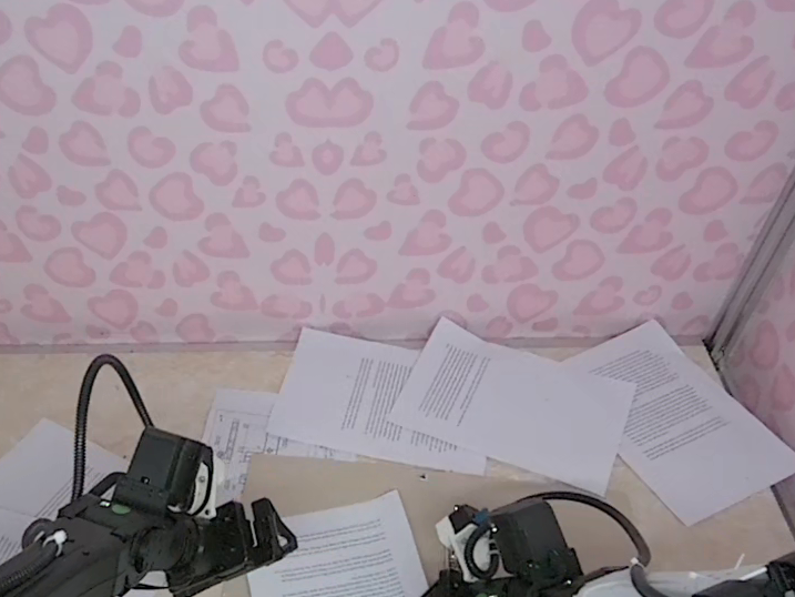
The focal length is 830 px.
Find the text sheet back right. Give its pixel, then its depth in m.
(689, 432), 1.125 m
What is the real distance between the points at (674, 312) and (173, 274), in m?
0.741
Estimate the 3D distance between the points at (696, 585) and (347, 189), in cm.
67.2
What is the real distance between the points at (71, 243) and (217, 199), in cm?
21.6
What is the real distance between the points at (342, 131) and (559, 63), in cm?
25.8
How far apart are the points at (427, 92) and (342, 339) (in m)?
0.388
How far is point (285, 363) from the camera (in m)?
1.219
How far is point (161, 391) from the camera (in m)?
1.195
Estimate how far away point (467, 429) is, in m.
1.135
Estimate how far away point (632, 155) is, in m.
1.033
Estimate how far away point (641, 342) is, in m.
1.229
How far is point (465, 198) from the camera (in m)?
1.079
